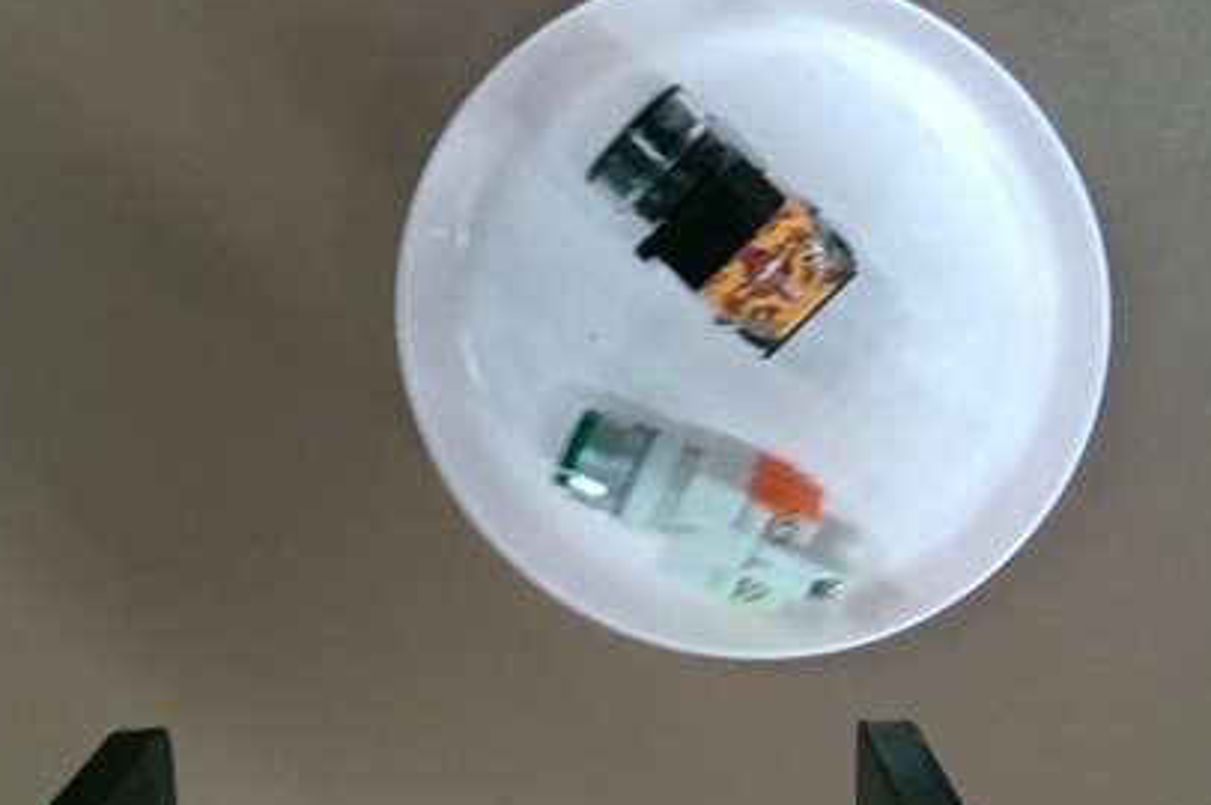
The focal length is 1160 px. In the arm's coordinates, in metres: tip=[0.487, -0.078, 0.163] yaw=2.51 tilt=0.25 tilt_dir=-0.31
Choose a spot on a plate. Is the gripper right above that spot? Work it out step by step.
Plate: at (1006, 141)
Where the gripper would land: (680, 439)
Offset right in the picture ≈ 0.080 m
Offset up in the picture ≈ 0.078 m
Picture right, in the arm's axes = (cos(yaw), sin(yaw)) = (cos(2.51), sin(2.51)) = (-0.807, 0.590)
Picture up, in the arm's axes = (-sin(yaw), cos(yaw)) = (-0.590, -0.807)
Move = offset right × picture right + offset up × picture up = 0.080 × (-0.807, 0.590) + 0.078 × (-0.590, -0.807) = (-0.111, -0.016) m
Goal = tip + move = (0.487, -0.078) + (-0.111, -0.016) = (0.376, -0.094) m
Length of the move = √((-0.111)² + (-0.016)²) = 0.112 m
Lined up (within 0.02 m)? 0.112 ≥ 0.02, so no
